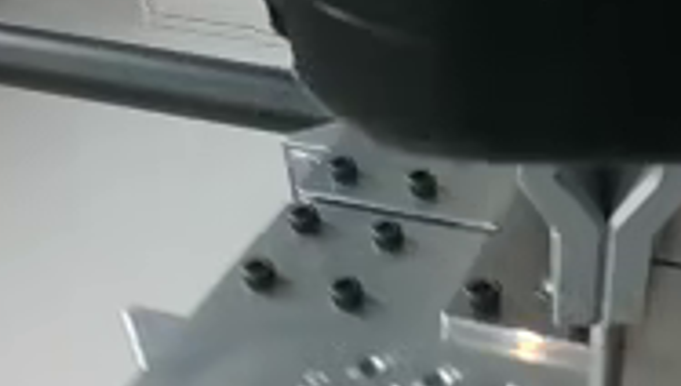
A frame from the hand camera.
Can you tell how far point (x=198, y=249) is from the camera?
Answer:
1.56 metres
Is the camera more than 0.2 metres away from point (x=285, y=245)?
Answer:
yes
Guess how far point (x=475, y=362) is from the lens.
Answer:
0.31 metres
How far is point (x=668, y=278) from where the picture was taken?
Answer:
0.33 metres
